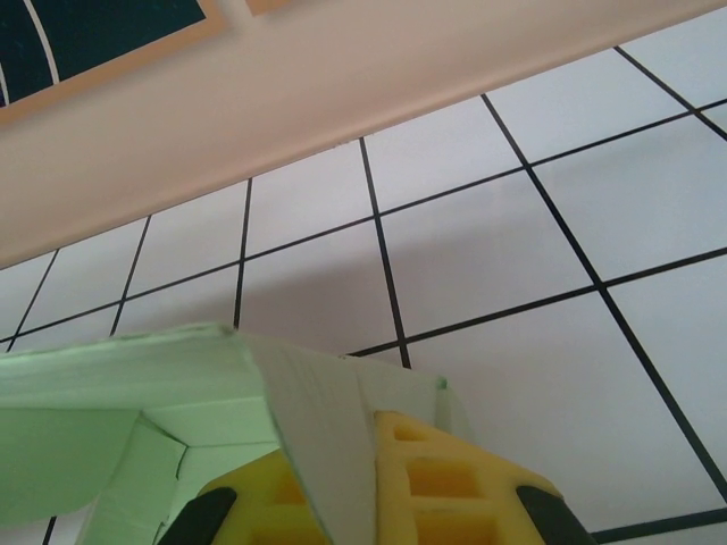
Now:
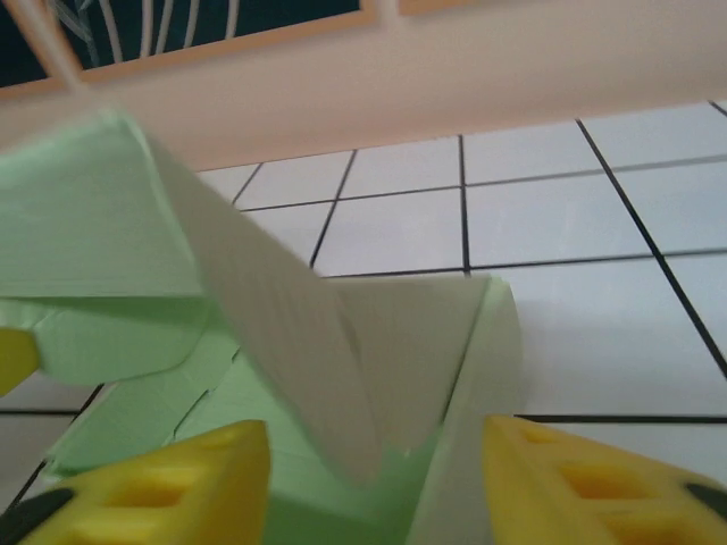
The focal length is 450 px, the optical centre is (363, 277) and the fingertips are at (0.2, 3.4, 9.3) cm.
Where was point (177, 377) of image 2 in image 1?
out of view
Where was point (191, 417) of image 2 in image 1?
out of view
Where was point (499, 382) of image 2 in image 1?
out of view
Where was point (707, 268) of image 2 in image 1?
[652, 297]
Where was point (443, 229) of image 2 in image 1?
[366, 285]
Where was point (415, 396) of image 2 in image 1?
out of view
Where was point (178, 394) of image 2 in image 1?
out of view
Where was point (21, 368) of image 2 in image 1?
out of view
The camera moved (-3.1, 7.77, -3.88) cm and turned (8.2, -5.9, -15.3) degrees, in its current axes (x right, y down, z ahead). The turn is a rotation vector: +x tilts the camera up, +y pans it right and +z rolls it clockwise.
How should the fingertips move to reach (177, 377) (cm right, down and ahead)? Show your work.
In image 1: out of view, so can't triangulate
Estimated depth ≈ 20.5 cm
Right of the camera = (x − centre x) × depth ÷ focal length = (177 − 363) × 20.5 ÷ 450 = -8.5 cm
Down from the camera = (y − centre y) × depth ÷ focal length = (377 − 277) × 20.5 ÷ 450 = 4.6 cm
From the fingertips = (right, down, depth) − fingertips = (-8.5, 4.6, 20.5) − (0.2, 3.4, 9.3) = (-8.7, 1.2, 11.2) cm
Between the fingers? no
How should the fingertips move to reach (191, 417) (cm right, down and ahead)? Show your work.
In image 1: out of view, so can't triangulate
Estimated depth ≈ 20.4 cm
Right of the camera = (x − centre x) × depth ÷ focal length = (191 − 363) × 20.4 ÷ 450 = -7.8 cm
Down from the camera = (y − centre y) × depth ÷ focal length = (417 − 277) × 20.4 ÷ 450 = 6.3 cm
From the fingertips = (right, down, depth) − fingertips = (-7.8, 6.3, 20.4) − (0.2, 3.4, 9.3) = (-8.0, 2.9, 11.1) cm
Between the fingers? no
